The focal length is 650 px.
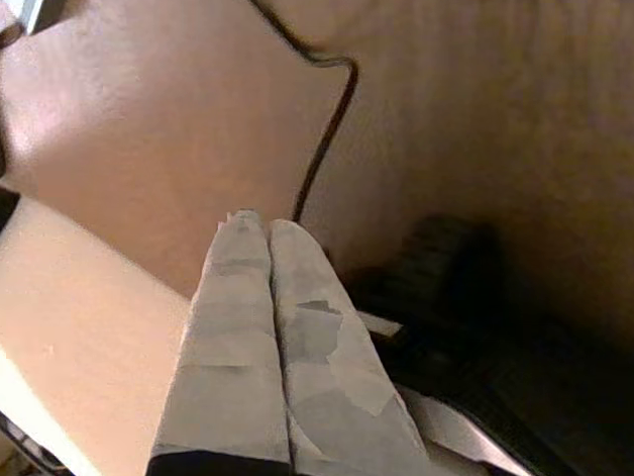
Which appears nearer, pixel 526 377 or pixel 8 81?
pixel 526 377

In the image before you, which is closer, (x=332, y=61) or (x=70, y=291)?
(x=70, y=291)

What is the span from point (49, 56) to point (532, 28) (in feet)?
2.261

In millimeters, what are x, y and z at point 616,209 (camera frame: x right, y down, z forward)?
(218, -20, 527)

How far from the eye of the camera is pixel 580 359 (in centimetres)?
53.5

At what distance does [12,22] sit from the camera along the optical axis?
0.927 meters

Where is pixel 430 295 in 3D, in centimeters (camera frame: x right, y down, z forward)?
(8.5, 4.6, 52.7)

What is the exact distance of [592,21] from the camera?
49.6cm

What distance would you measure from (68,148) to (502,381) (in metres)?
0.782

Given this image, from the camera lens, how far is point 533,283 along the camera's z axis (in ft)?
1.934

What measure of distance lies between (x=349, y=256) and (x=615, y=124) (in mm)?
283

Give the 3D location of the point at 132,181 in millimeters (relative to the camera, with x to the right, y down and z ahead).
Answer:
(-265, -81, 911)

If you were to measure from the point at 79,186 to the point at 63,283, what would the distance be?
832mm

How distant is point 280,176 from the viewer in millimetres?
727

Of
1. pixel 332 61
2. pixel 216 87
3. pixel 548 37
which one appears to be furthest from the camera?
pixel 216 87

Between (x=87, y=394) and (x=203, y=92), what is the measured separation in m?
0.572

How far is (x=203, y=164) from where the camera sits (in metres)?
0.801

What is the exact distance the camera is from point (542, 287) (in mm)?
586

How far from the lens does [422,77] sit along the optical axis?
1.921 ft

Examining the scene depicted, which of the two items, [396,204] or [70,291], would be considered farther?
[396,204]

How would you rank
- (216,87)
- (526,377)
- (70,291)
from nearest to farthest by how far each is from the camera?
1. (70,291)
2. (526,377)
3. (216,87)

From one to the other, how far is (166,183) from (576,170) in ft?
1.696

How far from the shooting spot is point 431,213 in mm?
624
